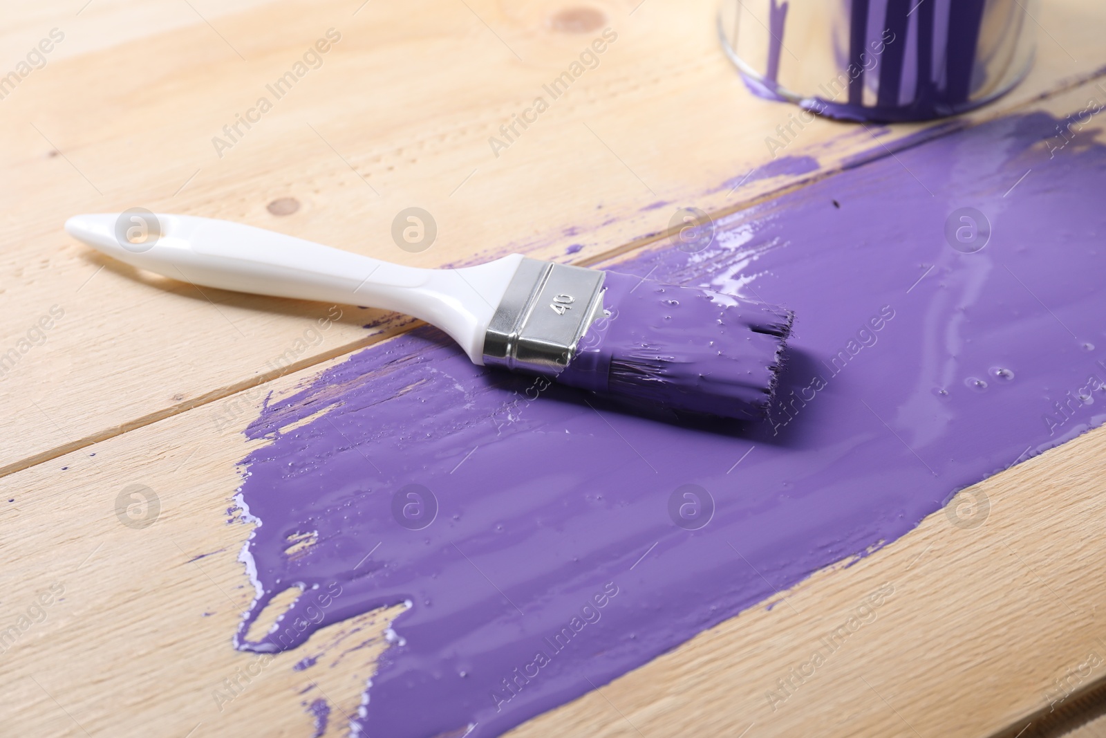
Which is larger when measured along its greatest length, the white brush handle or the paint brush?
the paint brush
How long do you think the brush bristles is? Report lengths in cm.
~5cm
